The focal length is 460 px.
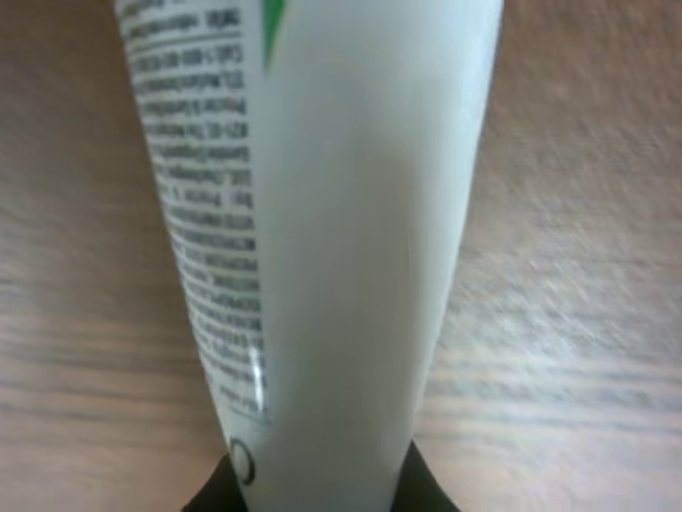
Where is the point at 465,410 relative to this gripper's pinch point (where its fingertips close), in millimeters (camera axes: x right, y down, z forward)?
(41, 11, 43)

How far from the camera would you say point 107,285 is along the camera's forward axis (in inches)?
4.34

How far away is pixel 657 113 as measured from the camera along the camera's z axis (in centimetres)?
9.7

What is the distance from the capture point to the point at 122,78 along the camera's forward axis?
0.087 m

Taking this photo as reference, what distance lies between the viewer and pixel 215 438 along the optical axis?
0.455 feet

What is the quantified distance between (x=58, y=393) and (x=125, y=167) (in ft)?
0.244

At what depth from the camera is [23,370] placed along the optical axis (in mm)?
122

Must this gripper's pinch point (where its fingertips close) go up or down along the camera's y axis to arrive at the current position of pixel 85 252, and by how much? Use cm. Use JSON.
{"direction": "up", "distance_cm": 3.5}

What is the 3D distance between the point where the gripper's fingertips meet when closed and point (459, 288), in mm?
48

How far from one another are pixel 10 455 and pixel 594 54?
7.48 inches

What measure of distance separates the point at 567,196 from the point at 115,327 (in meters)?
0.114

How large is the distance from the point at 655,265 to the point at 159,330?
0.125 m

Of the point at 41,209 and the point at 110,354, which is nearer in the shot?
the point at 41,209

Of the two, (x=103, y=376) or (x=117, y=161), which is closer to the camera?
(x=117, y=161)

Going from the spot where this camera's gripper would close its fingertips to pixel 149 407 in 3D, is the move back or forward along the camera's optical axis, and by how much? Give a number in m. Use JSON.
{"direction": "forward", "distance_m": 0.036}

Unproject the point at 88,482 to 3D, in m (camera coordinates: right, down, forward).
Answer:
(-0.083, 0.075, 0.147)

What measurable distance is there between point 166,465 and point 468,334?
10.3 cm

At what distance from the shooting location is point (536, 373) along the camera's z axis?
132 millimetres

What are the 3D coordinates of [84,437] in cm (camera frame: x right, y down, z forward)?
(-7.8, 5.5, 13.6)

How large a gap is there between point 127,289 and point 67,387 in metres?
0.041

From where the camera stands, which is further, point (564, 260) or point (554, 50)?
point (564, 260)

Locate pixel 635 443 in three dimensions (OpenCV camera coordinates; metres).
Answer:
(0.093, 0.059, 0.149)

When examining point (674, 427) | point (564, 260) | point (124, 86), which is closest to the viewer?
point (124, 86)

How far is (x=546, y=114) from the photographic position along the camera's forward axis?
9.6 centimetres

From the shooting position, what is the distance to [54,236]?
0.103m

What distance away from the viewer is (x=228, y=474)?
6.6cm

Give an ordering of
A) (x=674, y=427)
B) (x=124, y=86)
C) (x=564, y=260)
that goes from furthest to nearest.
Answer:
(x=674, y=427) → (x=564, y=260) → (x=124, y=86)
